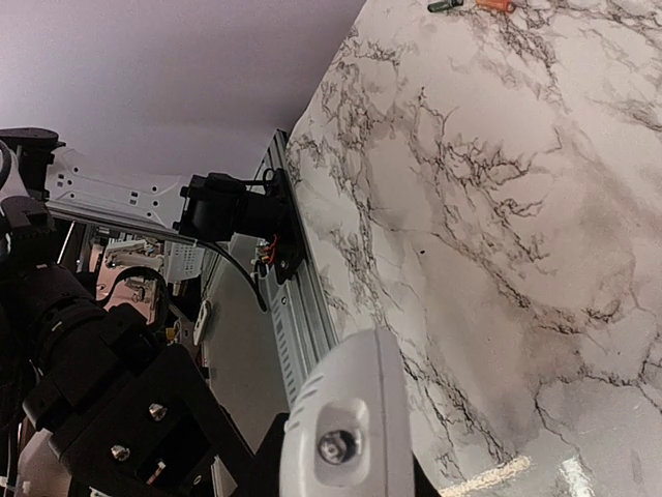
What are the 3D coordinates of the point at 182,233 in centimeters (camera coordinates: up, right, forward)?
(1.6, -17.9, 43.1)

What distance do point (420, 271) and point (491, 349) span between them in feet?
0.282

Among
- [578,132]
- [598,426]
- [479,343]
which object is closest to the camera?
[598,426]

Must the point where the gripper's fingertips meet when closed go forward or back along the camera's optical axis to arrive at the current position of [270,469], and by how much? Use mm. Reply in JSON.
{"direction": "back", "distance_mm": 30}

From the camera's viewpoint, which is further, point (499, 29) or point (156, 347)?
point (499, 29)

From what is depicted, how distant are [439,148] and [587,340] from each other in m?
0.182

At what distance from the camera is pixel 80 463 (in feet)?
0.282

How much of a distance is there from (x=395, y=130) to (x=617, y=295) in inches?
9.62

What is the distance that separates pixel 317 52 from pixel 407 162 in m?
0.362

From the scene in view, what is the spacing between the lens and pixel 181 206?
420 millimetres

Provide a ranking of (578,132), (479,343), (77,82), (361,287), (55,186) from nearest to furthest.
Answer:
(578,132) → (479,343) → (361,287) → (55,186) → (77,82)

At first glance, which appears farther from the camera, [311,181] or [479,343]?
[311,181]

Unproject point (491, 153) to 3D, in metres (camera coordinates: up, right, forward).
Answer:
(0.063, 0.116, 0.220)

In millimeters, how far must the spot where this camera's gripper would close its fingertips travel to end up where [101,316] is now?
131

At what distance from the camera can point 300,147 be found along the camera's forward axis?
1.735 ft

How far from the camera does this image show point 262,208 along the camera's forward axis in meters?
0.478

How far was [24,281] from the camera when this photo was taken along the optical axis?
155 mm

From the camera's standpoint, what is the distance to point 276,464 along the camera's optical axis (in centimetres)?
6.6

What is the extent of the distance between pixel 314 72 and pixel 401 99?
0.310 metres

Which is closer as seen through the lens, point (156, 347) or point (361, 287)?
point (156, 347)

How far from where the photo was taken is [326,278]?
1.258ft

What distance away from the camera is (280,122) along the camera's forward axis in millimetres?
638

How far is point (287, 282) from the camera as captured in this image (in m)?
0.464

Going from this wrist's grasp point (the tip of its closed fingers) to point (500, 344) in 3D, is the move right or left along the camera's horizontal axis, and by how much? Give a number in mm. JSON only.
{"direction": "right", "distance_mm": 103}

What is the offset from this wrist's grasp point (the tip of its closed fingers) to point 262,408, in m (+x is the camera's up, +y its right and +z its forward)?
(-0.180, -0.089, 0.374)

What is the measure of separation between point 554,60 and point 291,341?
39.2 centimetres

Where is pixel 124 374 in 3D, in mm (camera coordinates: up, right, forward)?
(-50, -77, 118)
